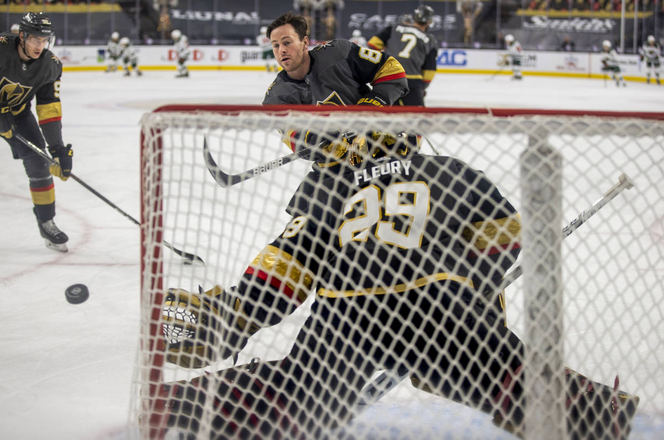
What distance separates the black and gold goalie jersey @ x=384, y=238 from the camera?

The camera is 358.9 cm from the black and gold goalie jersey @ x=384, y=238.

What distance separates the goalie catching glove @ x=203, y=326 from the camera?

The camera is 370.7 cm from the goalie catching glove @ x=203, y=326.

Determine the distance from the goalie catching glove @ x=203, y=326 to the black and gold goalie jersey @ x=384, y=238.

It's about 74.7 cm.

